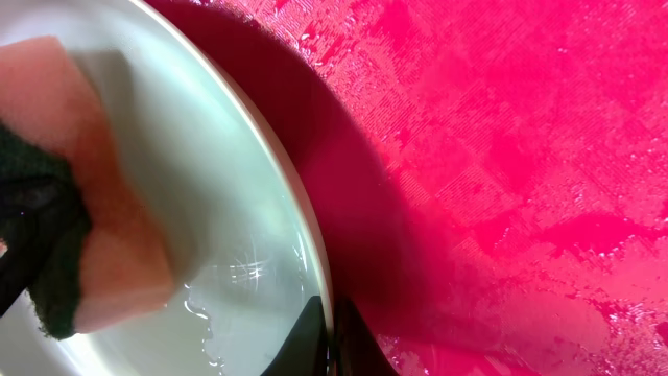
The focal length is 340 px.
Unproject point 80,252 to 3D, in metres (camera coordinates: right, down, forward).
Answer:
(-0.077, 0.020, 0.103)

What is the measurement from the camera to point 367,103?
80 millimetres

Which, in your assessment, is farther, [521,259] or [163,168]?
[163,168]

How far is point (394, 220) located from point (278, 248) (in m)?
0.033

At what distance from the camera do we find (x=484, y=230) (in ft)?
0.254

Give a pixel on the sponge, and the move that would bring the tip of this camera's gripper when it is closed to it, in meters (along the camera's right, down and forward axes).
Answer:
[72,240], offset (-0.079, -0.018, 0.008)

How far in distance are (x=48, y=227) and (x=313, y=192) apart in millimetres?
81

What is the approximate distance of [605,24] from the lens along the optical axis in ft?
0.198

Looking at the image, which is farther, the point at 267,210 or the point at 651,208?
the point at 267,210

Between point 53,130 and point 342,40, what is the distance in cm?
9.0

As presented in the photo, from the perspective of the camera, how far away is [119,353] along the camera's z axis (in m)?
0.136

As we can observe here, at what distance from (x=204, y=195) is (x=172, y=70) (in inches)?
1.41

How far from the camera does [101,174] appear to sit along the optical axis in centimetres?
10.8

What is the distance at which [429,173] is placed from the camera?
79 mm

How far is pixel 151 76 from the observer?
9.5 cm

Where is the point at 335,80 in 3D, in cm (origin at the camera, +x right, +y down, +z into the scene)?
(0.1, -2.5, 8.1)

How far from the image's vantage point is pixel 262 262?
0.324 ft

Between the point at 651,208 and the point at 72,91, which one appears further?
the point at 72,91
